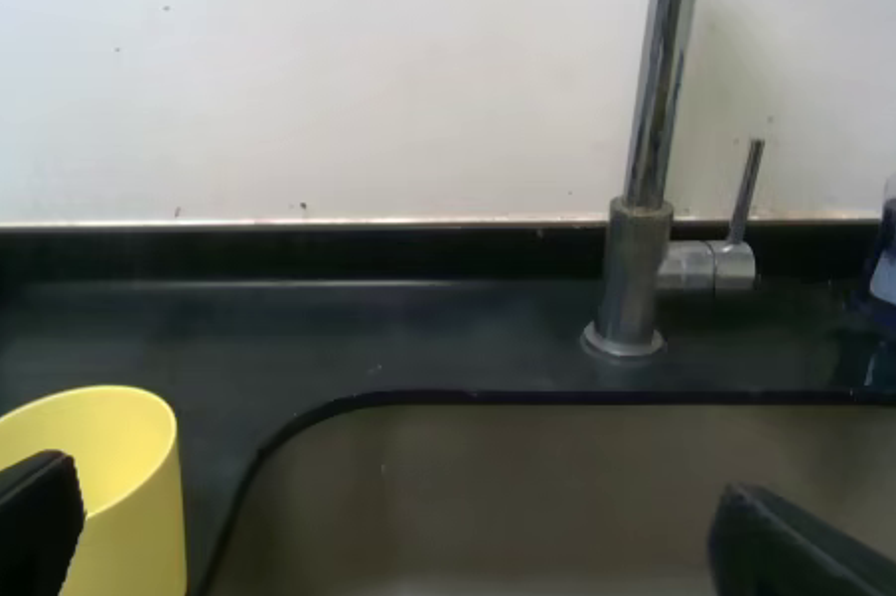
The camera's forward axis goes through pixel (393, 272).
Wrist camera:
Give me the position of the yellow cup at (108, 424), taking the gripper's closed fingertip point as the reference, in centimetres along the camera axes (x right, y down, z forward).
(-11.3, 2.5, 15.8)
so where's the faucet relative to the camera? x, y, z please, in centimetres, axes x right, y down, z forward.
(14.9, -0.4, 37.7)
